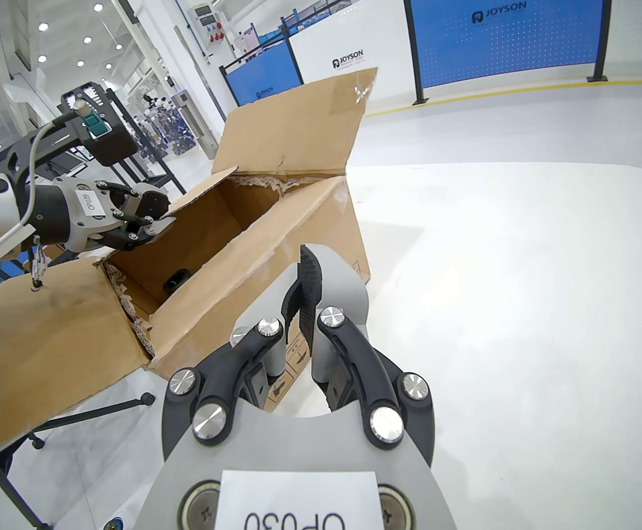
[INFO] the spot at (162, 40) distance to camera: 3.280m
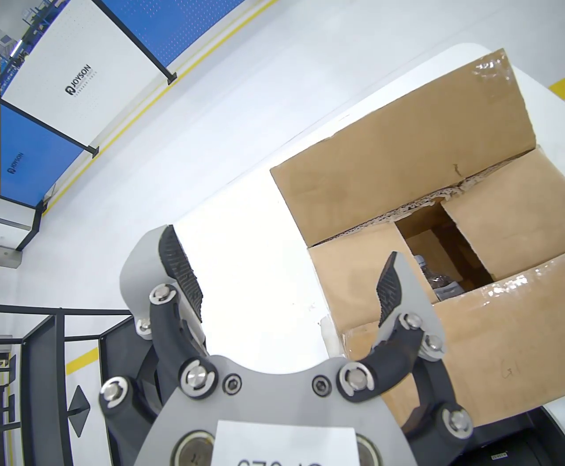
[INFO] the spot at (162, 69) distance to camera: 2.156m
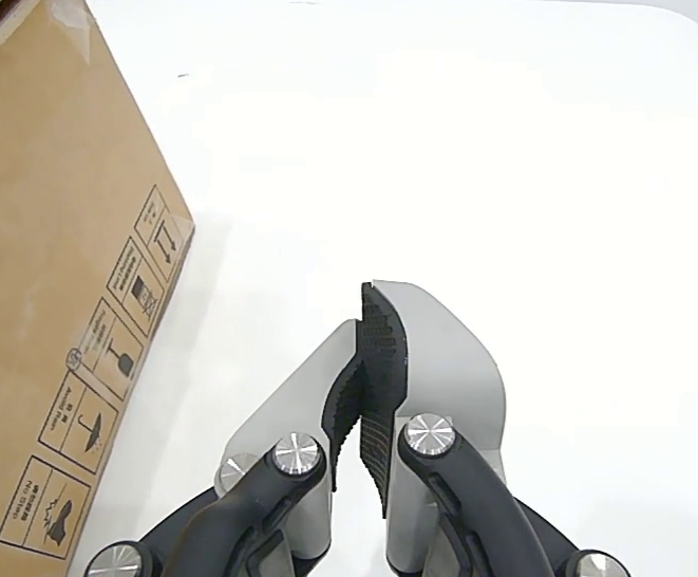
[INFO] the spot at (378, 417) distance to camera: 0.108m
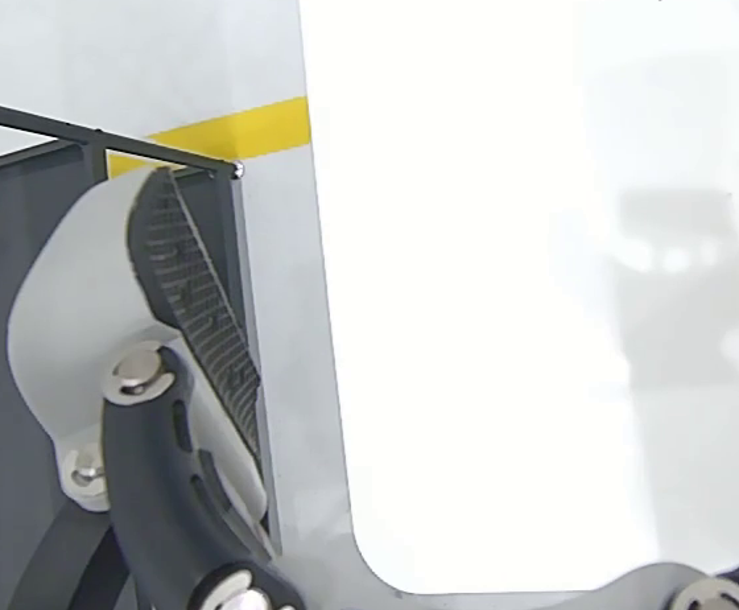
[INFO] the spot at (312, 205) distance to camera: 1.218m
